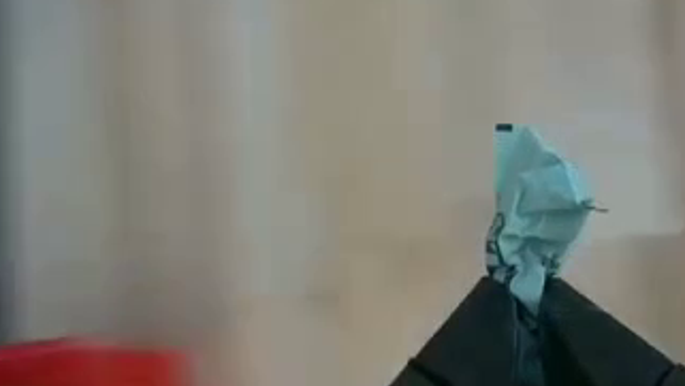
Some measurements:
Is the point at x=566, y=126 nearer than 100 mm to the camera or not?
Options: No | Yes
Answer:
No
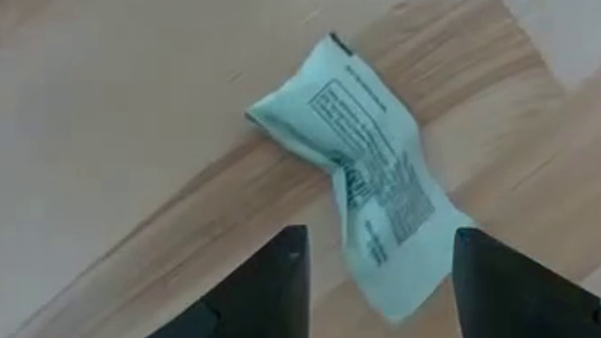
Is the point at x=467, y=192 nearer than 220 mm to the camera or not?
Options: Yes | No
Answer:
Yes
